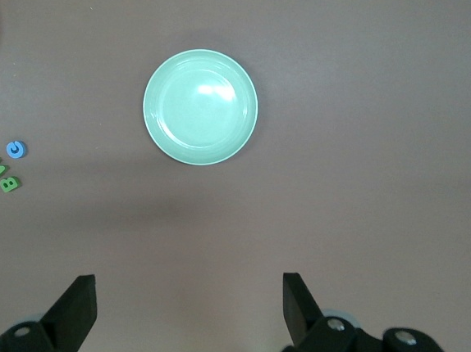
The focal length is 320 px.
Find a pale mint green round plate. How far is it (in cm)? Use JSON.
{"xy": [200, 103], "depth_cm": 56.5}
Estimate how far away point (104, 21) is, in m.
0.55
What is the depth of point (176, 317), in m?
0.63
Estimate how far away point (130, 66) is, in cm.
56.1
